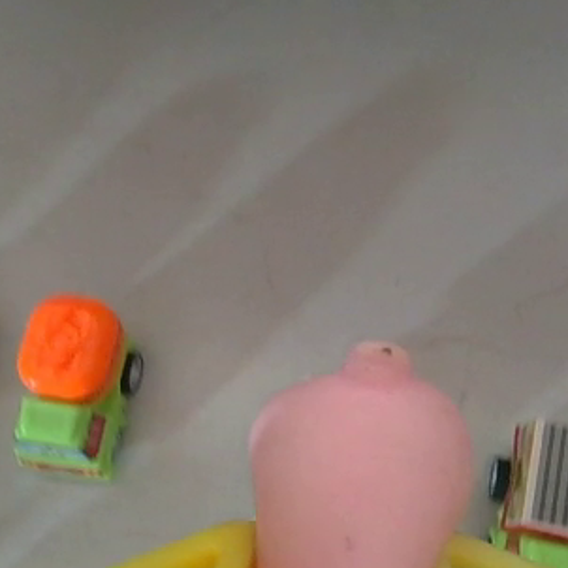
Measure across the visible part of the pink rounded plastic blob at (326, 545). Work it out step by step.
Actual size ~ 2.0 cm
Edges: (256, 543), (444, 549)
Size in the image = sqrt((444 - 256)**2 + (549 - 543)**2) = 188 px
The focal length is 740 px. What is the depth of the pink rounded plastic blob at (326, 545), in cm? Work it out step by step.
Distance = focal length * actual size / size in the image = 740 * 2.0 / 188 = 7.9 cm
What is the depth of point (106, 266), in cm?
25.1
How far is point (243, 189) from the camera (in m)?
0.260
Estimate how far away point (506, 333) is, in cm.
24.0
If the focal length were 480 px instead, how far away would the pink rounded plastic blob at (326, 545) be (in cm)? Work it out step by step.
Distance = focal length * actual size / size in the image = 480 * 2.0 / 188 = 5.1 cm
